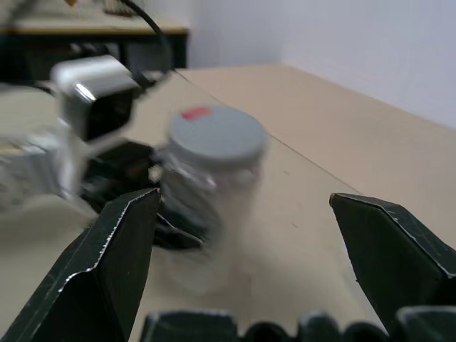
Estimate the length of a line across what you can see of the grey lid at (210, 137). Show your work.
Real size ≈ 4.9 cm
Edge pixels: (168, 135), (267, 140)
Size in the image = sqrt((267 - 168)^2 + (140 - 135)^2) = 99 px
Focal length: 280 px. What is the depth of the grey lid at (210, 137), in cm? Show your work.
Distance = focal length * real size / size in the image = 280 * 4.9 / 99 = 13.9 cm
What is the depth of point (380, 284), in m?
0.075
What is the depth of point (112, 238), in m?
0.064
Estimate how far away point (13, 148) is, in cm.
21.4
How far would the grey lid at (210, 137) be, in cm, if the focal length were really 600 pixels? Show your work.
Distance = focal length * real size / size in the image = 600 * 4.9 / 99 = 29.7 cm
